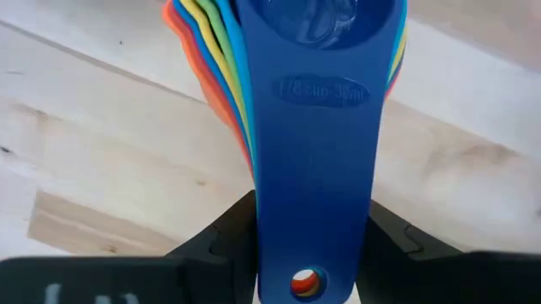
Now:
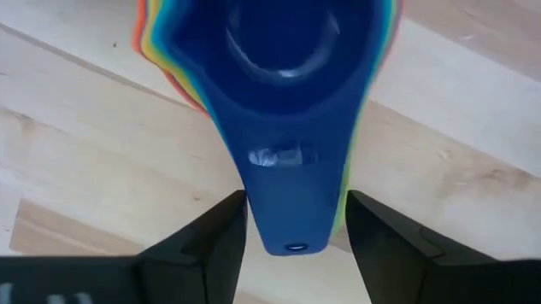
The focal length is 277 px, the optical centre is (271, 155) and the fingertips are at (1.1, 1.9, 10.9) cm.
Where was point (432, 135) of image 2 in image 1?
[417, 116]
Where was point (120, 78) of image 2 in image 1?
[129, 73]
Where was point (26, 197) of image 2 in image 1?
[43, 188]
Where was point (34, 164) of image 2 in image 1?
[48, 156]
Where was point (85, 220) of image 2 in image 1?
[98, 208]
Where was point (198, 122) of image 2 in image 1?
[204, 114]
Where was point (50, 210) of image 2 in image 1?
[65, 199]
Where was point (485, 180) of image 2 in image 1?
[467, 156]
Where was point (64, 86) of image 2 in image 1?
[75, 82]
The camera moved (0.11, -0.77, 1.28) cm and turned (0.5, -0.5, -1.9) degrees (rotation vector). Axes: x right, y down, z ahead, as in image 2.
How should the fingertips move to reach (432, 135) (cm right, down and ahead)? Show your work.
In image 1: (417, 116)
Lens distortion: small
Corrected for the turn = (417, 116) rotated by (-0.5, 0.5, 1.9) degrees = (421, 123)
Shift in y = 123 − 135 = -12 px
Pixels from centre = 123 − 155 = -32 px
Depth = (focal length × move down − pixels from centre × move ahead) ÷ shift = (277 × (-0.77) − (-32) × 1.28) ÷ (-12) = (-213.29 − (-40.96)) ÷ (-12) = -172.33 ÷ (-12) = 14.4 cm
Right of the camera = (x − centre x) × depth ÷ focal length = (432 − 271) × 14.4 ÷ 277 = 8.4 cm
Down from the camera = (y − centre y) × depth ÷ focal length = (135 − 155) × 14.4 ÷ 277 = -1.0 cm
From the fingertips = (right, down, depth) − fingertips = (8.4, -1.0, 14.4) − (1.1, 1.9, 10.9) = (7.3, -2.9, 3.5) cm
Between the fingers? no
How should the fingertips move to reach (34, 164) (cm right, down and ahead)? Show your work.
In image 1: (48, 156)
Lens distortion: small
Corrected for the turn = (48, 156) rotated by (-0.5, 0.5, 1.9) degrees = (52, 151)
Shift in x = 52 − 34 = 18 px
Pixels from centre = 52 − 271 = -219 px
Depth = (focal length × move right − pixels from centre × move ahead) ÷ shift = (277 × 0.11 − (-219) × 1.28) ÷ 18 = (30.47 − (-280.32)) ÷ 18 = 310.79 ÷ 18 = 17.3 cm
Right of the camera ≈ -15.1 cm
Down from the camera ≈ 0.5 cm
From the fingertips = (right, down, depth) − fingertips = (-15.1, 0.5, 17.3) − (1.1, 1.9, 10.9) = (-16.2, -1.4, 6.4) cm
Between the fingers? no
